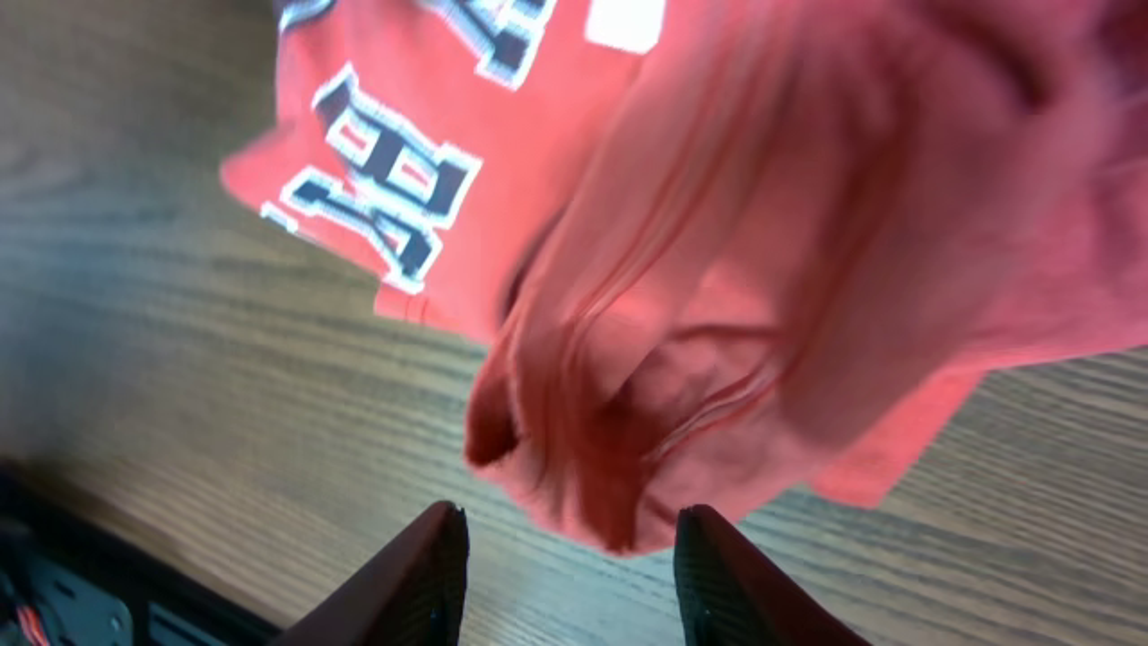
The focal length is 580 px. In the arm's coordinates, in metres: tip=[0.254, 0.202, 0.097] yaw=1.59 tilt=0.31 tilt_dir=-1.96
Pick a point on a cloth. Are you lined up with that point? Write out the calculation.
Cloth: at (707, 357)
Where the gripper would land: (640, 377)
Offset right in the picture: about 0.017 m
Offset up in the picture: about 0.007 m
Picture right, in the arm's axes = (cos(yaw), sin(yaw)) = (cos(1.59), sin(1.59)) = (-0.019, 1.000)
Picture up, in the arm's axes = (-sin(yaw), cos(yaw)) = (-1.000, -0.019)
Move = offset right * picture right + offset up * picture up = 0.017 * (-0.019, 1.000) + 0.007 * (-1.000, -0.019) = (-0.007, 0.017) m
Target = tip + move = (0.254, 0.202) + (-0.007, 0.017) = (0.247, 0.219) m
Distance to move = sqrt((-0.007)^2 + 0.017^2) = 0.018 m
Lined up (within 0.02 m)? 0.018 < 0.02, so yes
